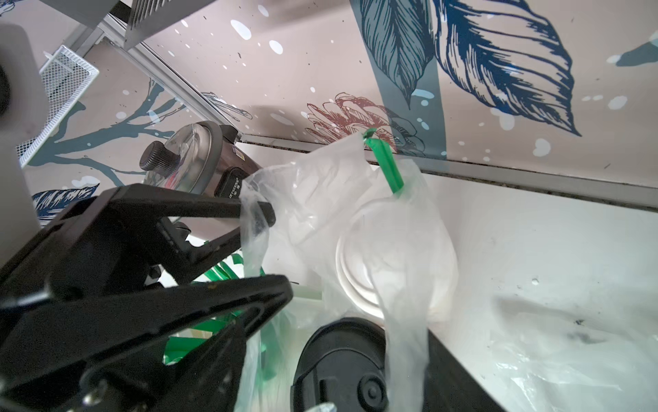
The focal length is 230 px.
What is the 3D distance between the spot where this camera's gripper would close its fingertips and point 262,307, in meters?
0.030

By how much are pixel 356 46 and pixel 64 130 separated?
2.057 feet

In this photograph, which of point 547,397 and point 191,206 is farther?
point 547,397

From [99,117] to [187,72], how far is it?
21.6cm

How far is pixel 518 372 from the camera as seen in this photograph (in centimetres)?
24.0

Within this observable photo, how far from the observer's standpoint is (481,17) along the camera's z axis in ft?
0.698

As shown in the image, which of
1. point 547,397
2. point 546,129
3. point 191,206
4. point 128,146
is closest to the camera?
point 191,206

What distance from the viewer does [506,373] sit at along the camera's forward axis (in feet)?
0.801

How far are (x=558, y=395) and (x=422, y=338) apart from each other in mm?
263

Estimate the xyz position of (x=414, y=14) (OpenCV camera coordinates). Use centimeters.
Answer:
(9.0, -18.0, 23.6)

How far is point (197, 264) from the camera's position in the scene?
0.494 ft

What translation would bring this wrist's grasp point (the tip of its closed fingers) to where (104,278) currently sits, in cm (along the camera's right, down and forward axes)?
(-10.0, -2.0, 0.7)

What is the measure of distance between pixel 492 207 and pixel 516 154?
0.253 ft

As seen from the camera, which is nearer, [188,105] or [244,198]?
[244,198]

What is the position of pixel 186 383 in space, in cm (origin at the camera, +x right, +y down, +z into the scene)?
(-3.9, 4.7, 6.5)

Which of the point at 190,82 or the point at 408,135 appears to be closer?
the point at 408,135

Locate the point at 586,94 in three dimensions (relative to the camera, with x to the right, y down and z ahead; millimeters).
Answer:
(253, -99, 224)

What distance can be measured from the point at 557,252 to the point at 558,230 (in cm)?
2.5

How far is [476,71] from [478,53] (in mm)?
20

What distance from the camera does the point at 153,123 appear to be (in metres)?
0.602

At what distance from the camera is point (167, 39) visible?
1.578ft

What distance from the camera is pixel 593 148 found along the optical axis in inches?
10.34

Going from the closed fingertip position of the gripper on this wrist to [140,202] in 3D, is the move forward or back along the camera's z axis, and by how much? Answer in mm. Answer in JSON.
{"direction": "forward", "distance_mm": 27}

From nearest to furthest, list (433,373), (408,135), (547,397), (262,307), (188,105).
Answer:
(433,373) < (262,307) < (547,397) < (408,135) < (188,105)

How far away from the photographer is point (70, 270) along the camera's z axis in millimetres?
88

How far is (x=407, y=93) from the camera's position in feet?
1.066

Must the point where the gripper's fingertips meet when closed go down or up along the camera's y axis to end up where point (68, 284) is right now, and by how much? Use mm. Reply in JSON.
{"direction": "up", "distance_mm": 23}
